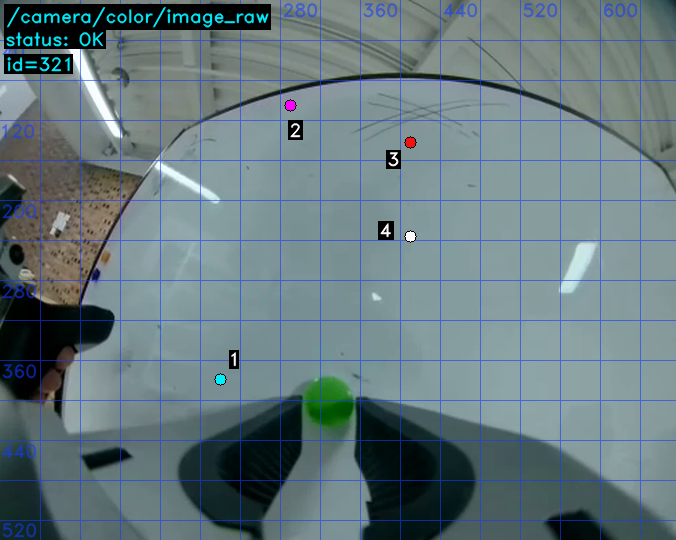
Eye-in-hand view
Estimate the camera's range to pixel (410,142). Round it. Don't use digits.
Nineteen centimetres
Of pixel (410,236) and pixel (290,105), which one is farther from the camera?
Pixel (290,105)
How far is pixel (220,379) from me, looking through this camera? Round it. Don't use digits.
Thirteen centimetres
